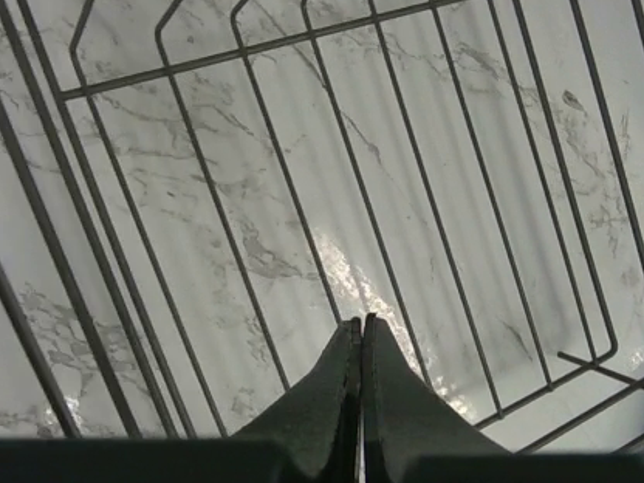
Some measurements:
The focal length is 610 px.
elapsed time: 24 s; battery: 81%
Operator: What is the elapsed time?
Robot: 24 s
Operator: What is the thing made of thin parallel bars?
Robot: It is a metal wire rack.
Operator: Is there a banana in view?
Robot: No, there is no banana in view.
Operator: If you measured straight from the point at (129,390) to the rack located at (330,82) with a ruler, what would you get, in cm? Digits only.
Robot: 16.0
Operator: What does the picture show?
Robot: A dark gripper points at a metal wire rack over a pale, marble-patterned surface.
